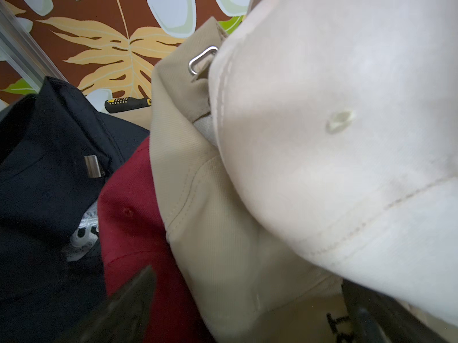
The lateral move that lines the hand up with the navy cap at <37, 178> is 8.6 in to the left.
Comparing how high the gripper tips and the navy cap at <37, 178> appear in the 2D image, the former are lower.
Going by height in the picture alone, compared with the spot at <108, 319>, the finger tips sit higher.
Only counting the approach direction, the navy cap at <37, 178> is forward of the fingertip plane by 4.3 in.
